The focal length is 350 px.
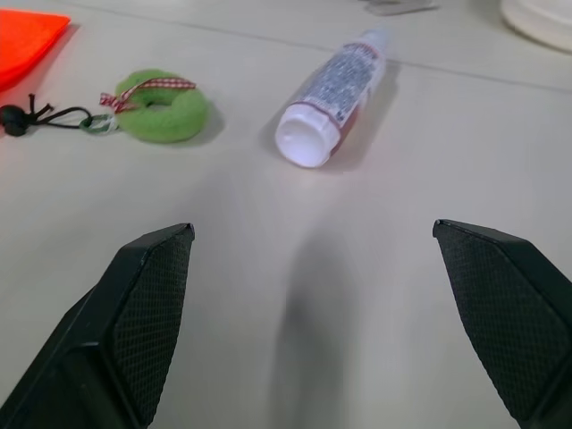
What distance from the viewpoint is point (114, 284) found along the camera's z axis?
65mm

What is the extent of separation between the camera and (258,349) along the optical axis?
13.3 cm

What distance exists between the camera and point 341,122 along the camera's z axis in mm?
186

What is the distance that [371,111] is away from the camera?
9.51 inches

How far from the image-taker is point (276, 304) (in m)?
0.15

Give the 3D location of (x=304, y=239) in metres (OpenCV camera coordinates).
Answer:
(0.011, 0.012, 0.168)

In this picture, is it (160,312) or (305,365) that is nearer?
(160,312)

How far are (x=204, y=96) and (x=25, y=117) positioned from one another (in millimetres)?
113

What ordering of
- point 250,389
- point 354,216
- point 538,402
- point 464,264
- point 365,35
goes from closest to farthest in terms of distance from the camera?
point 538,402 < point 464,264 < point 250,389 < point 354,216 < point 365,35

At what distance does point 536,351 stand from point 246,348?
0.315 feet

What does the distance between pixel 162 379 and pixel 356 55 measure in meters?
0.21

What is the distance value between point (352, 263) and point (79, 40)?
318 millimetres

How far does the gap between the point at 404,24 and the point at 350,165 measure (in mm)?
225

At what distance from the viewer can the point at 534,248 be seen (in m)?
0.07

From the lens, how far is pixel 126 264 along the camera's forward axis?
6.9cm

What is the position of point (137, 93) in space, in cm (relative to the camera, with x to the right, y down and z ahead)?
(-9.0, -7.6, 22.0)

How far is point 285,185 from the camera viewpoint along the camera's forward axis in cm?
19.3

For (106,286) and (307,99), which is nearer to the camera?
(106,286)

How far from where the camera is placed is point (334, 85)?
0.638ft

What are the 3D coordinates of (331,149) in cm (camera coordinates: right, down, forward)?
(2.6, -3.4, 18.8)

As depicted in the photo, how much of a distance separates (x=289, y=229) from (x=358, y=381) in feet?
0.24

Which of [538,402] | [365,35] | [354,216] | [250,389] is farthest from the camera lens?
[365,35]

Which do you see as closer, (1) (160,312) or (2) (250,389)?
(1) (160,312)
